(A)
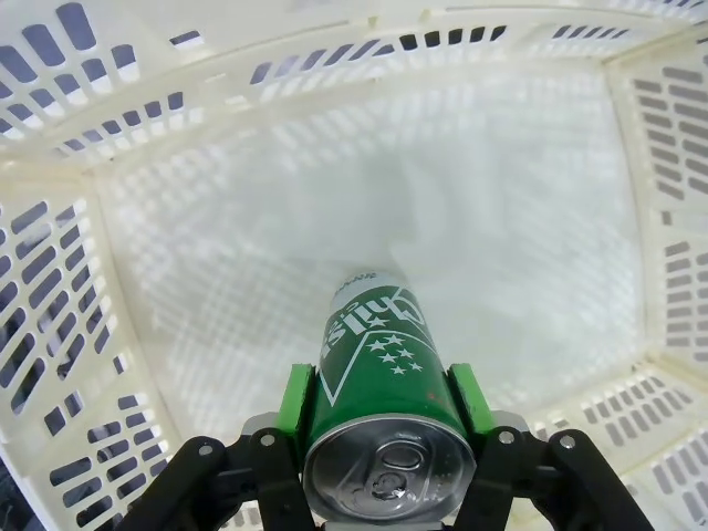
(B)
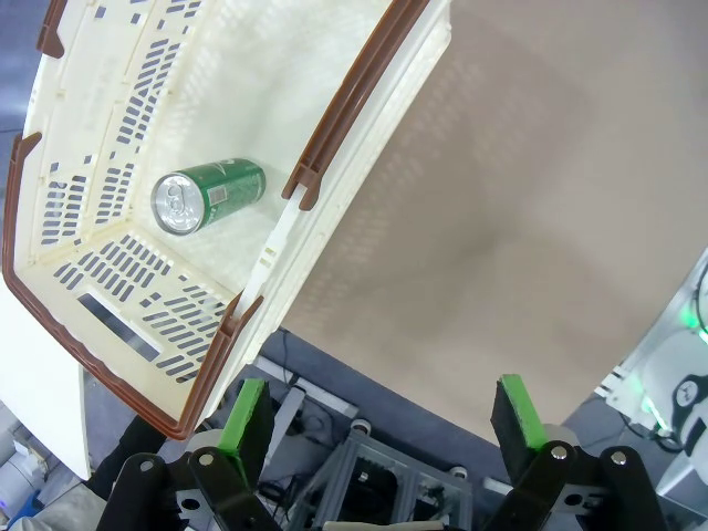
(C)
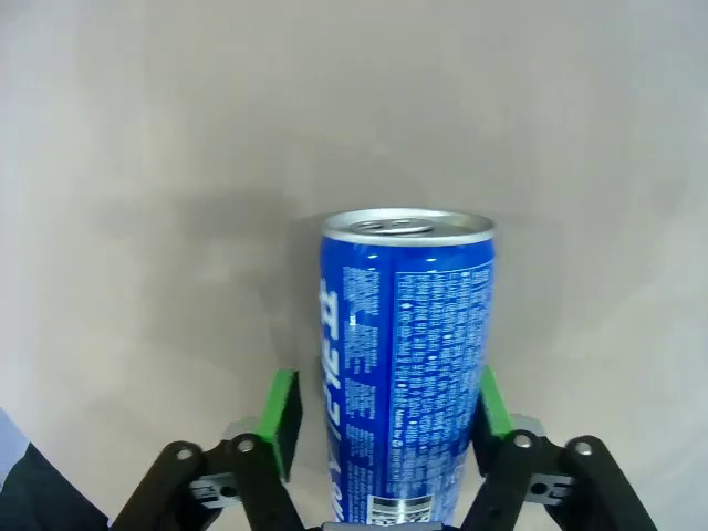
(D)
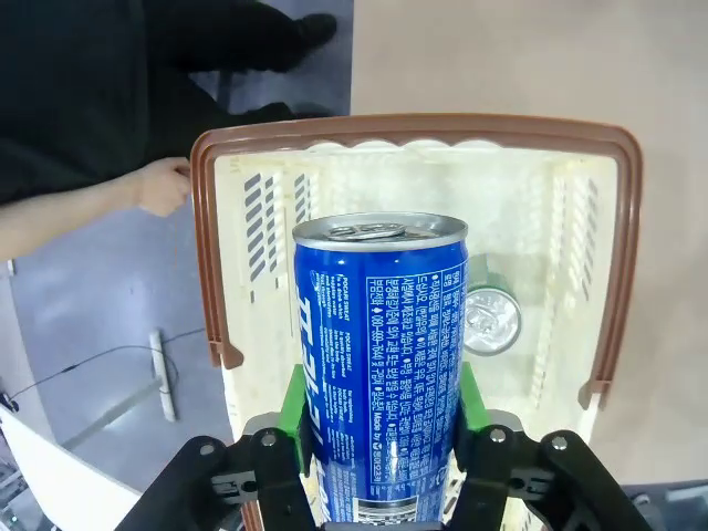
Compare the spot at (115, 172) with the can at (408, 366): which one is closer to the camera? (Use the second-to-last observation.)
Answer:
It looks like the can at (408, 366) is nearer.
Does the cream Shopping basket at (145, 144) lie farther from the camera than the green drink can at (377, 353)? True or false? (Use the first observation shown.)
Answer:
True
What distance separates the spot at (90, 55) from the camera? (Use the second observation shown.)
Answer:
24.6 centimetres from the camera.
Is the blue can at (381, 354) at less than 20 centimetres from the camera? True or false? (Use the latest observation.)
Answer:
True
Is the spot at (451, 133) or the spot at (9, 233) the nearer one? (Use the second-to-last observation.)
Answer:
The spot at (451, 133), by the look of it.
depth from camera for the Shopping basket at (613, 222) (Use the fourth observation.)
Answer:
About 17.4 centimetres.
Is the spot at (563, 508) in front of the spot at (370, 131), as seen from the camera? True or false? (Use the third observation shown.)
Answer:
True
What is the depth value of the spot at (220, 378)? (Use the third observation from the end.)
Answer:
Depth: 26.8 centimetres.
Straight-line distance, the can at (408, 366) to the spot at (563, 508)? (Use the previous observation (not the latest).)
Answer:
The distance is about 6.1 centimetres.
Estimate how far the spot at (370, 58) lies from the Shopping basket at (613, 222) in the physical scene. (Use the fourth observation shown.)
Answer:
They're about 30.0 centimetres apart.
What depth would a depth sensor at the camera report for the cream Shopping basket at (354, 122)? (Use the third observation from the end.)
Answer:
Approximately 17.7 centimetres.
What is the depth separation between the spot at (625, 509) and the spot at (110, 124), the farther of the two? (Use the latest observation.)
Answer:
The gap is 37.6 centimetres.
